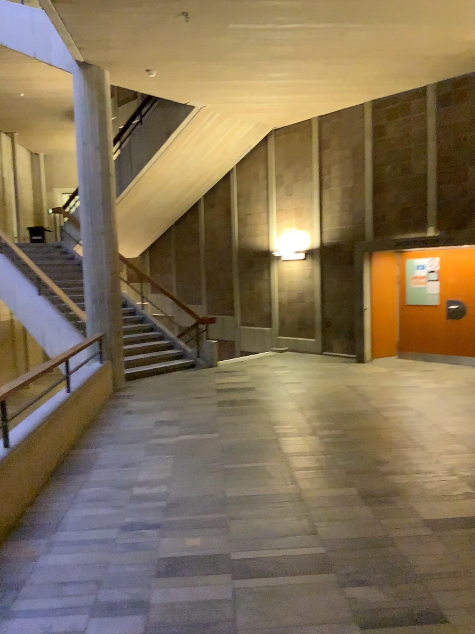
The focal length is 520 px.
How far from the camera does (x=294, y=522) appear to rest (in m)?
3.60

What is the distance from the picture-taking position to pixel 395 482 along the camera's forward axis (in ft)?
13.6

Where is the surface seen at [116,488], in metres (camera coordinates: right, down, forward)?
(-0.97, 1.44, 4.24)

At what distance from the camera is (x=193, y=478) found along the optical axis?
4.41 meters

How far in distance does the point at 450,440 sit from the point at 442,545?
1.61 meters

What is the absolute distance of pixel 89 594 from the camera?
114 inches

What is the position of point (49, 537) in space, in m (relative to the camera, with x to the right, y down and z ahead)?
(-1.24, 1.51, 3.49)

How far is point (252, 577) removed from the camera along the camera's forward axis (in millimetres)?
2988

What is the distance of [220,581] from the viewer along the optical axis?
296cm

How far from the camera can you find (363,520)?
359cm

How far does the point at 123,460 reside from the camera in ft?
15.8

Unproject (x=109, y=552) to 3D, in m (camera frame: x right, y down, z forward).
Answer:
(-0.80, 1.52, 3.29)

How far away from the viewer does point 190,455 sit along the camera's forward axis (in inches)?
193

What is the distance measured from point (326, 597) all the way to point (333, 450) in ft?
6.60
